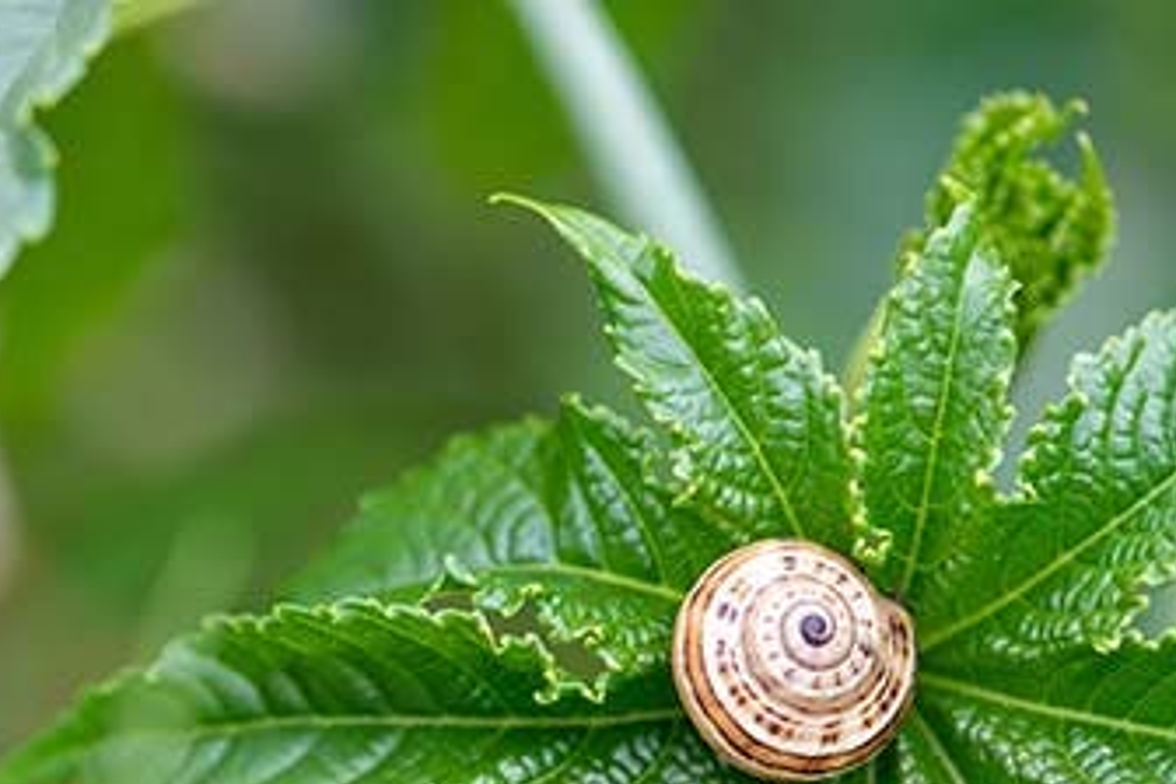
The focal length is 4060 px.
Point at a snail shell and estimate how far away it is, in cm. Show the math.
Pixel: (792, 663)
Edge pixels: (705, 572), (880, 747)
Size in the image = sqrt((880 - 705)^2 + (747 - 572)^2) = 247 px
Real size: about 1.5 cm
Depth = focal length * real size / size in the image = 4060 * 1.5 / 247 = 24.7 cm
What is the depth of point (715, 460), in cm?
25.0
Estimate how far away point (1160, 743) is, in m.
0.247
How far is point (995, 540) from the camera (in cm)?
25.1
